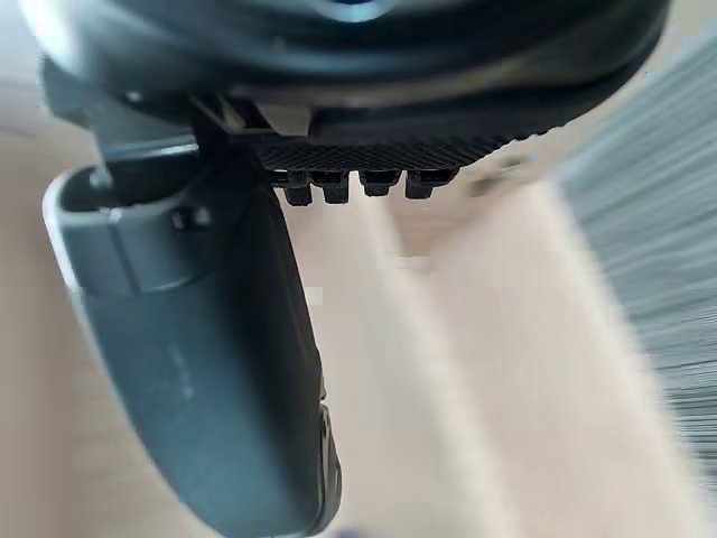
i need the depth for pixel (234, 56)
4.4 centimeters.
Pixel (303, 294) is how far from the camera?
7.8 centimeters.
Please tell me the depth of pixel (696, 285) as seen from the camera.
51.9 centimeters.
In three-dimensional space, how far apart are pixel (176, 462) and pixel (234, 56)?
6.8 centimeters.
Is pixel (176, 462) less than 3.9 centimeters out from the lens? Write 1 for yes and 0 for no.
0
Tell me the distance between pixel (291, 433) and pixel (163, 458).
2.3 centimeters.
